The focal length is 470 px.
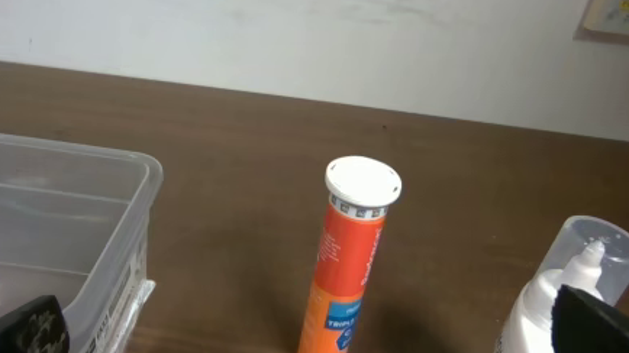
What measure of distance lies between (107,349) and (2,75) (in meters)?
0.47

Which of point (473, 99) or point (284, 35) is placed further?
point (473, 99)

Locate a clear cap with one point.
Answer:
[618, 262]

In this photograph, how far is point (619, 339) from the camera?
0.08 m

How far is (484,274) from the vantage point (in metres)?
0.38

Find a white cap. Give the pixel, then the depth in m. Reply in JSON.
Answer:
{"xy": [363, 181], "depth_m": 0.209}

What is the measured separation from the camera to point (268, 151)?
0.49 metres

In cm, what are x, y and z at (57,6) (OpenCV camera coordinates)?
(-32.2, -21.3, 55.9)

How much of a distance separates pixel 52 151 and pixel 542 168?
50.9 centimetres

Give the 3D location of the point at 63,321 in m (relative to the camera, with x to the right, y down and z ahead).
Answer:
(-0.046, 0.027, 0.085)

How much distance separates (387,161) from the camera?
515 mm

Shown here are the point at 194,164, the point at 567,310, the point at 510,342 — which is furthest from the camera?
the point at 194,164

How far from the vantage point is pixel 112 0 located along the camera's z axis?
557 millimetres

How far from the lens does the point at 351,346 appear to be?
302mm

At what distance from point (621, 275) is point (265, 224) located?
0.25 metres

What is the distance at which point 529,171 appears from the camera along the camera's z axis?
0.55 m

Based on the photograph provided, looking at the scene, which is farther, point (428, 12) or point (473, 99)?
point (473, 99)

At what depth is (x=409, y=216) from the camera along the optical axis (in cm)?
43.3

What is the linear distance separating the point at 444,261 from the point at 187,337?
20.9 cm
